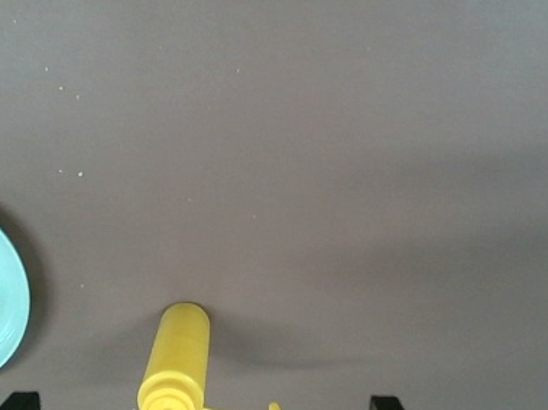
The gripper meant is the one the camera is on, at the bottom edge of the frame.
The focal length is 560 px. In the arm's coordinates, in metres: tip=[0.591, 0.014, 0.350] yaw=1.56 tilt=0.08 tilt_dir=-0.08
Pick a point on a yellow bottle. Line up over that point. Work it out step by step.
Yellow bottle: at (172, 393)
Spot straight below the gripper: (233, 194)
Error right in the picture ≈ -0.040 m
Error up in the picture ≈ -0.105 m
Picture right, in the arm's axes = (cos(yaw), sin(yaw)) = (cos(1.56), sin(1.56)) = (0.011, 1.000)
Picture up, in the arm's axes = (-sin(yaw), cos(yaw)) = (-1.000, 0.011)
Move = error right · picture right + error up · picture up = -0.040 · (0.011, 1.000) + (-0.105) · (-1.000, 0.011) = (0.105, -0.041) m
Target = tip + move = (0.591, 0.014) + (0.105, -0.041) = (0.696, -0.027) m
Distance to move = √(0.105² + (-0.041)²) = 0.113 m
Lined up before the move (within 0.02 m)? 0.113 ≥ 0.02, so no
